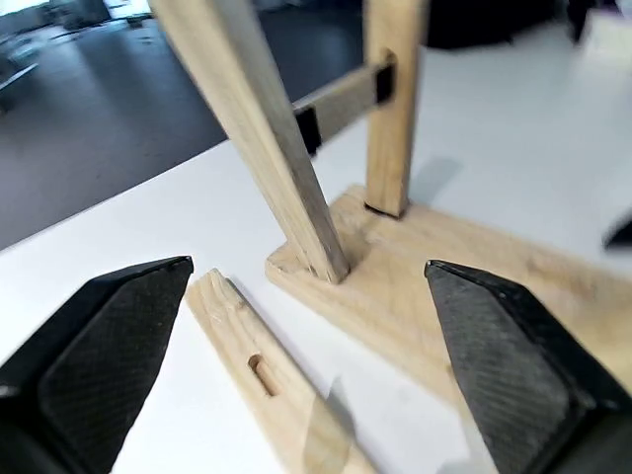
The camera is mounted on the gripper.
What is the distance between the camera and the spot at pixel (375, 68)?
7.6 inches from the camera.
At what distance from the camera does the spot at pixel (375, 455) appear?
Somewhere near 6.8 inches.
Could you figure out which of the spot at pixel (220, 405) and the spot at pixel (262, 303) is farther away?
Farther: the spot at pixel (262, 303)
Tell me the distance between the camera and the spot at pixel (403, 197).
Close to 10.6 inches.
